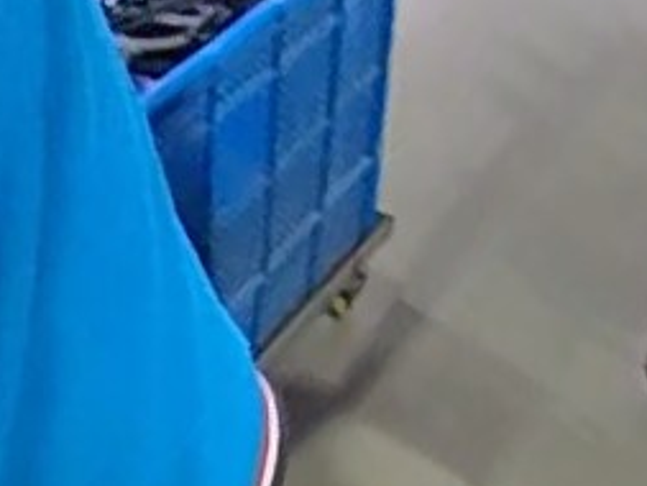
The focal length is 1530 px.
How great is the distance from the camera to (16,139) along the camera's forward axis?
224mm

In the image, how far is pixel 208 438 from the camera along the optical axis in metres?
0.302

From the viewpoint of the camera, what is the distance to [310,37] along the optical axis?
6.576 ft

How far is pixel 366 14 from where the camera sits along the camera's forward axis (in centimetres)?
196.3

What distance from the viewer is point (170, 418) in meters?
0.287

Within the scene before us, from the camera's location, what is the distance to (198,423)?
0.975ft

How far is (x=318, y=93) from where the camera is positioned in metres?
2.038
